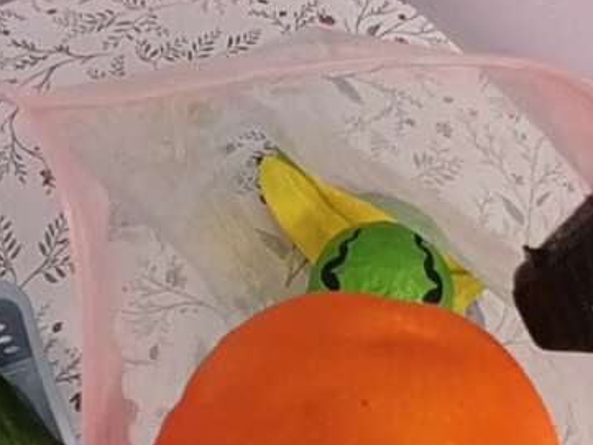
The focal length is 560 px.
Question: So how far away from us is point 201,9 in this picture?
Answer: 46.7 centimeters.

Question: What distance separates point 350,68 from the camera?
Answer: 47.3 centimeters.

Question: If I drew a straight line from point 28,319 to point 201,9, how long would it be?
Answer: 33.2 centimeters.

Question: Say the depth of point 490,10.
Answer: 53.6 centimeters.

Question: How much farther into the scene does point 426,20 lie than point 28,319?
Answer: 31.4 centimeters.

